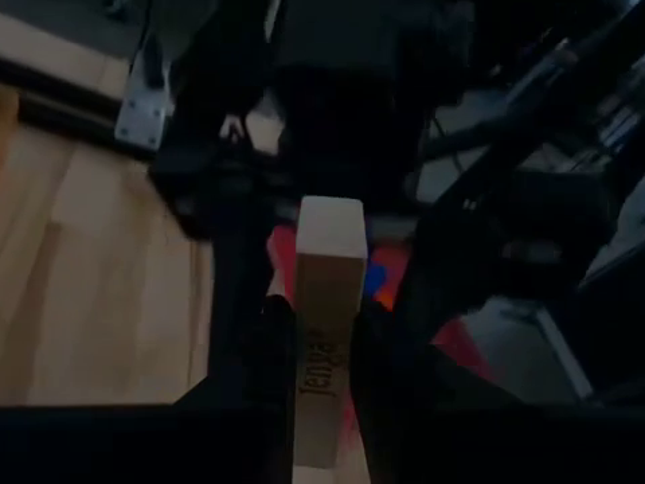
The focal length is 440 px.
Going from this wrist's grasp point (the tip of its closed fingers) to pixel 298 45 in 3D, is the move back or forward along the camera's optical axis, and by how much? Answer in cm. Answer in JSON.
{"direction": "forward", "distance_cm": 3.6}

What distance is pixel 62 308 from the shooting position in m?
0.33

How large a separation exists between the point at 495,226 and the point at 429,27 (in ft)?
0.23

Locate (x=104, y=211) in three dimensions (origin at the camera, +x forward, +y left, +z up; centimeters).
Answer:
(41.1, 21.5, 3.0)

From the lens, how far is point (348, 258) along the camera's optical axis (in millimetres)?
90

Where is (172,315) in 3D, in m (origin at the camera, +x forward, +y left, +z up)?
(0.385, 0.137, -0.067)

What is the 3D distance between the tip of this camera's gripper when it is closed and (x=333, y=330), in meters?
0.01

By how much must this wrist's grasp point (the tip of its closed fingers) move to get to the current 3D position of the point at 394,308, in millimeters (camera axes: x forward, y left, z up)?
(46, -24, -4)

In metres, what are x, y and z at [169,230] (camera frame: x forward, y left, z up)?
(0.442, 0.160, 0.012)

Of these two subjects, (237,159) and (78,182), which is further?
(78,182)

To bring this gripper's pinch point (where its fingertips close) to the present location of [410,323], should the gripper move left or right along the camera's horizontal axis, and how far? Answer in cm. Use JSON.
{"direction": "right", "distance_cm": 2.9}

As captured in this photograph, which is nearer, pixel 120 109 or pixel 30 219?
pixel 30 219

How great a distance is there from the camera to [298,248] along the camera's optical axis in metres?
0.09

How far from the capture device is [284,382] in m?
0.07

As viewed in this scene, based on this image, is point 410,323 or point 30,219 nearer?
point 410,323

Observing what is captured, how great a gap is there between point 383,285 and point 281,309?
1.398ft

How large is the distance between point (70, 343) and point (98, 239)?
107mm

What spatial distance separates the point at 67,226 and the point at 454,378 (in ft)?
1.33

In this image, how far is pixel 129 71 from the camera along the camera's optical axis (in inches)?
21.46

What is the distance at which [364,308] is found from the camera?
99 mm

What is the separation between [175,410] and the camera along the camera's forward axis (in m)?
0.03

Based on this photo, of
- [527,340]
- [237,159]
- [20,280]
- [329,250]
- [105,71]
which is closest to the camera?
[329,250]

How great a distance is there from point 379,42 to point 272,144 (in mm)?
510

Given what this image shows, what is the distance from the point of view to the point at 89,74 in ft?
1.69

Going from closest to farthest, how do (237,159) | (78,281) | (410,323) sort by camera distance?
(410,323) → (237,159) → (78,281)

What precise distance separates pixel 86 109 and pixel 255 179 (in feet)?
1.25

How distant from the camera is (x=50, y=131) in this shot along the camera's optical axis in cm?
43.4
